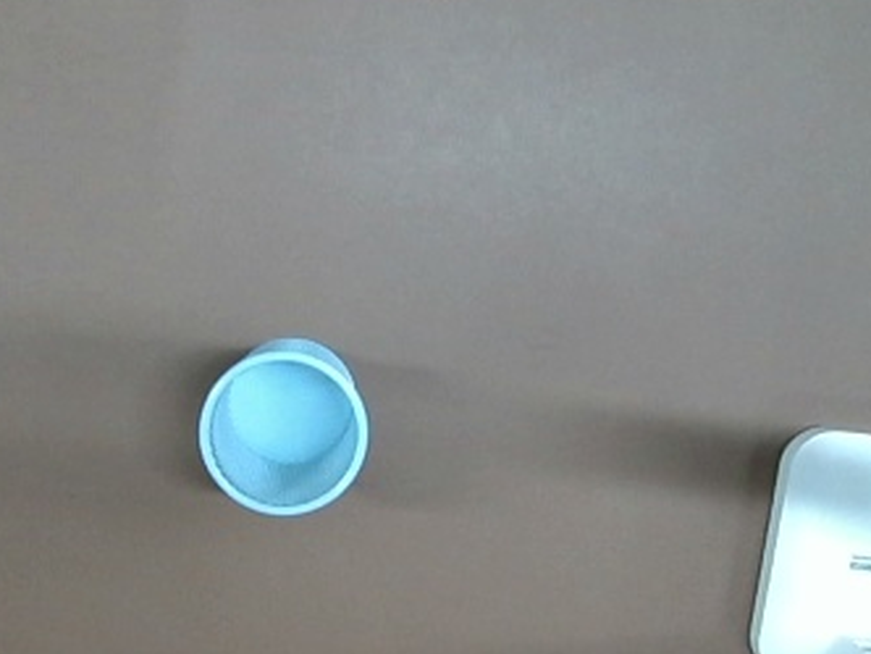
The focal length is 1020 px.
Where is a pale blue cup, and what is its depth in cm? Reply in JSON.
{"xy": [282, 424], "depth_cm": 63.1}
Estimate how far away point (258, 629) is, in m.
0.661
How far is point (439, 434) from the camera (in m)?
0.645
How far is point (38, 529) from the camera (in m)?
0.648
